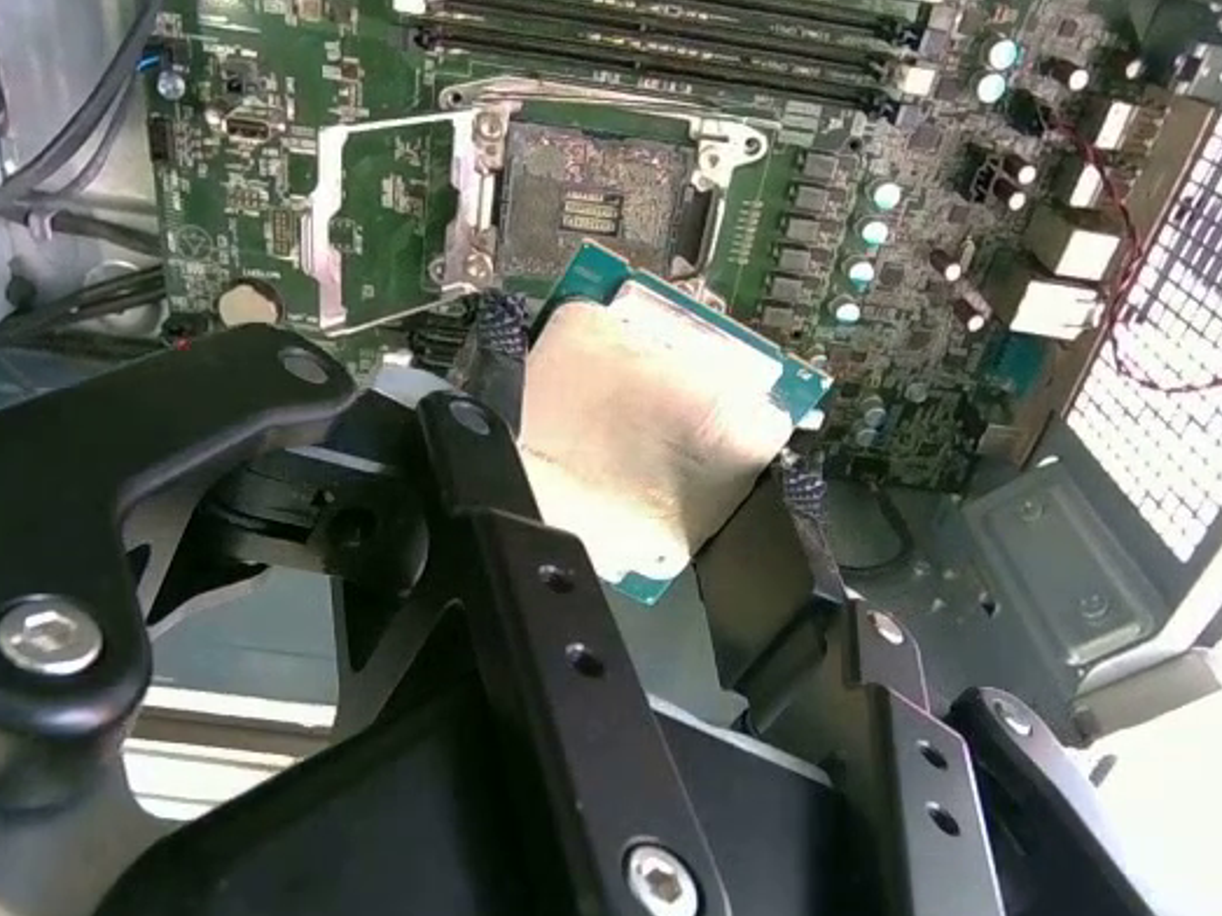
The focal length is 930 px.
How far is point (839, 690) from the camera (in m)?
0.108
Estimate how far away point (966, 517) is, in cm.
31.1
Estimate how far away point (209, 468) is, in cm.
8.7
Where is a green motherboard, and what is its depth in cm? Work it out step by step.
Pixel: (795, 127)
Edges: (162, 214), (1029, 214)
Size in pixels = 1029 − 162 = 867 px
Real size ≈ 28.6 cm
Distance from the camera = focal length × real size / size in pixels = 930 × 28.6 / 867 = 30.7 cm
